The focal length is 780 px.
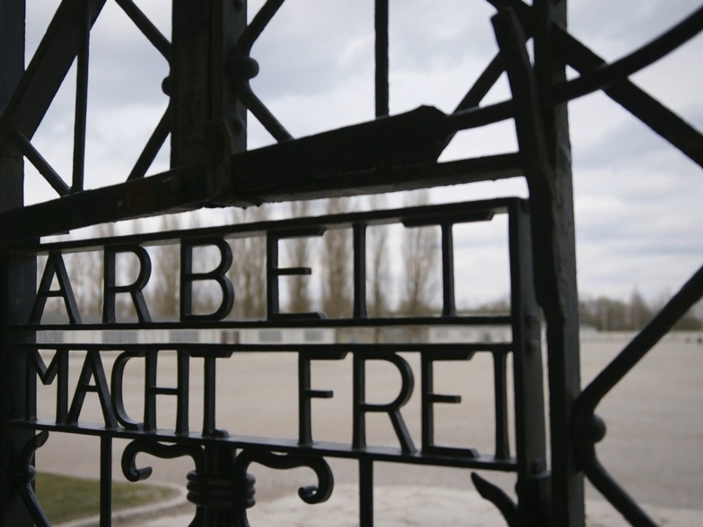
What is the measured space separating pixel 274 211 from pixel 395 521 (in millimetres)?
26353

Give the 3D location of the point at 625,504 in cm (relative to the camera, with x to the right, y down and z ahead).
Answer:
(44, 39, 126)

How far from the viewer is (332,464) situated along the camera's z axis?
32.3 feet

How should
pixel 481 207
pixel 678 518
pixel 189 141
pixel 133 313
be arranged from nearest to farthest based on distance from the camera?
1. pixel 481 207
2. pixel 189 141
3. pixel 678 518
4. pixel 133 313

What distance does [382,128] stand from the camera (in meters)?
1.55

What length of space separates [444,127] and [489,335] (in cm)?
1999

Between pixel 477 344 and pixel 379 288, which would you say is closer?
pixel 477 344

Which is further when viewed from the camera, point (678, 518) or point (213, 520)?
point (678, 518)

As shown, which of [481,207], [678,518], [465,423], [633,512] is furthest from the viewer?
[465,423]

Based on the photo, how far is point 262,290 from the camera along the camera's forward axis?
30706 mm

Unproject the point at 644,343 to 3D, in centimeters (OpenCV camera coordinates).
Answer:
(48, 13, 128)

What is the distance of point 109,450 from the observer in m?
2.03

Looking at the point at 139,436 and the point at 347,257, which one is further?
the point at 347,257

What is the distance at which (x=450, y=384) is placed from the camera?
20.9 metres

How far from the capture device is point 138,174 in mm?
2031

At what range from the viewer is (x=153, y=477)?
8485 millimetres

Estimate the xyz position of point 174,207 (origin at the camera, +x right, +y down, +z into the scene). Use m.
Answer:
(-0.42, -0.13, 1.83)

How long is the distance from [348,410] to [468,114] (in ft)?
44.4

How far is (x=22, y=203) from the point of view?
98.4 inches

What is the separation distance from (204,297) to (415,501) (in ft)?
51.7

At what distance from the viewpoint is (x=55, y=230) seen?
2.05 m

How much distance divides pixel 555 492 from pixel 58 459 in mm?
9053

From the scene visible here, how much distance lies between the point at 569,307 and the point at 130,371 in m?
26.6
